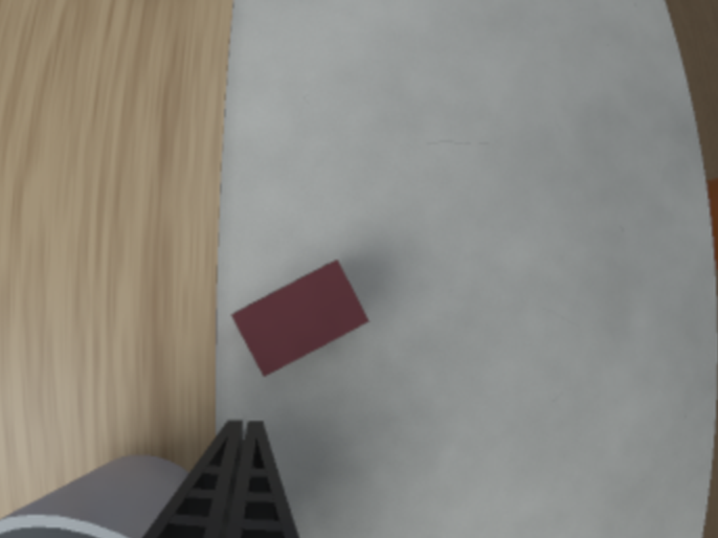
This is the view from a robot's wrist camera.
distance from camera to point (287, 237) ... 7.6 inches
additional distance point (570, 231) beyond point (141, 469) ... 2.2 inches
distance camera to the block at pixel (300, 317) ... 6.5 inches
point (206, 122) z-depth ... 7.4 inches
